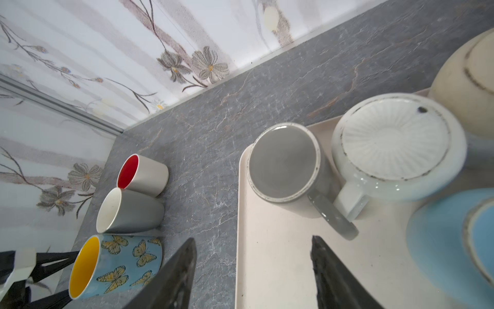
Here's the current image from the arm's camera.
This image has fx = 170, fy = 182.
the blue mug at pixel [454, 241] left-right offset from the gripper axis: 12.4 cm right.
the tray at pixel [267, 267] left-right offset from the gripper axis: 2.2 cm right.
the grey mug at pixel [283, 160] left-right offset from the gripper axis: 3.1 cm right.
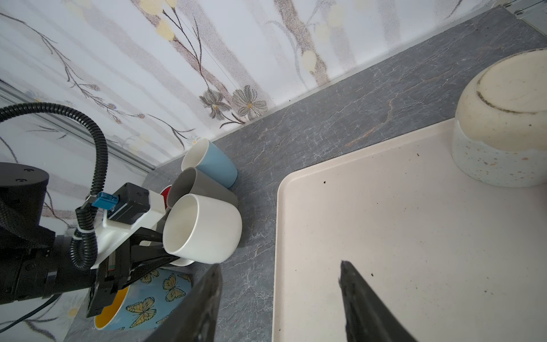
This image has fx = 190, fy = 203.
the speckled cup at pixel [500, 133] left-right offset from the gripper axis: 18.6 cm right.
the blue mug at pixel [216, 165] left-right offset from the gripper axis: 13.3 cm left.
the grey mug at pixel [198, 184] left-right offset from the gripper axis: 14.4 cm left.
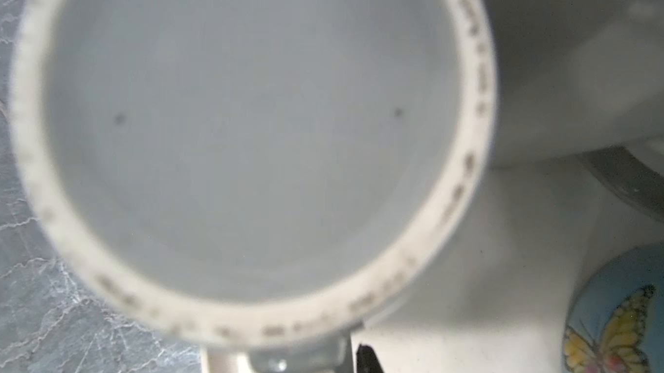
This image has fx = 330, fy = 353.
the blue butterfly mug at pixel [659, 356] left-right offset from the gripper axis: 9.2 cm right.
